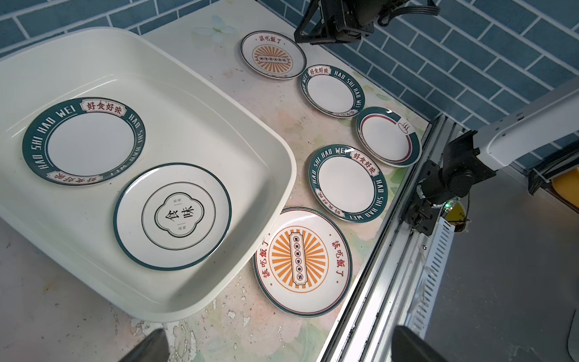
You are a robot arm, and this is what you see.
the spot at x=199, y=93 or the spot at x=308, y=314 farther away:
The spot at x=199, y=93.
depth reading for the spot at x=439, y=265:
483mm.
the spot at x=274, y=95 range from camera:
593mm.
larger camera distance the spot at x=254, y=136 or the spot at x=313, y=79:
The spot at x=313, y=79.
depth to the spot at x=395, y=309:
412mm.
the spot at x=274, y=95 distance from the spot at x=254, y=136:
189mm.
